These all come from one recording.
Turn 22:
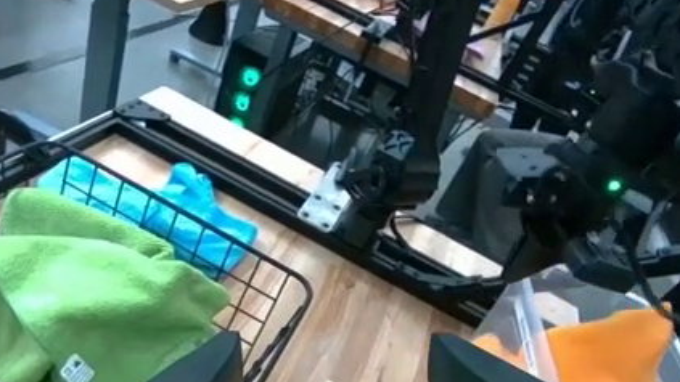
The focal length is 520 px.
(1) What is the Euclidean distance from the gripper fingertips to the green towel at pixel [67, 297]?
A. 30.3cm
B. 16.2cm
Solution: A. 30.3cm
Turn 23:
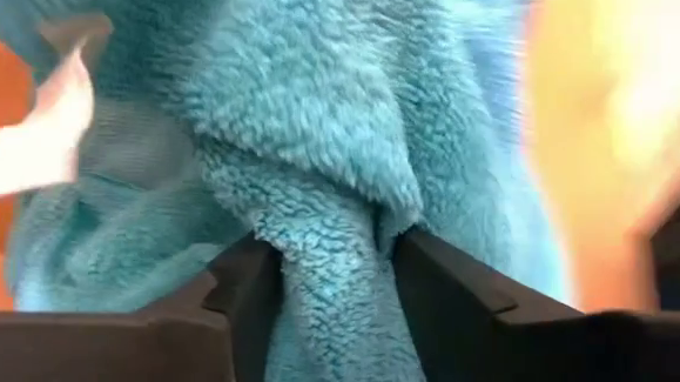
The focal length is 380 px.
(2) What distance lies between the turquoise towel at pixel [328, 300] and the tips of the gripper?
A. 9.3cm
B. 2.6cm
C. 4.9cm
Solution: B. 2.6cm
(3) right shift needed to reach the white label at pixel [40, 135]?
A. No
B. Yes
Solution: A. No
